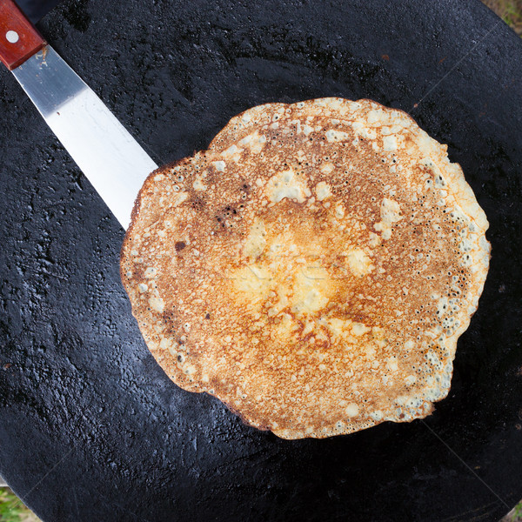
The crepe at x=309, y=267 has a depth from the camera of 31.2cm.
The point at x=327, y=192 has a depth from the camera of 31.4cm.
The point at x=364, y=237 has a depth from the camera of 31.4cm.
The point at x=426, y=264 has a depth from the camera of 31.5cm.
